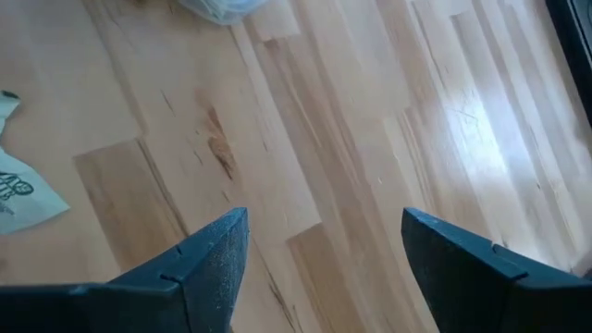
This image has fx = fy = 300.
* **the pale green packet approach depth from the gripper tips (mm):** 46
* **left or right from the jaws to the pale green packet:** left
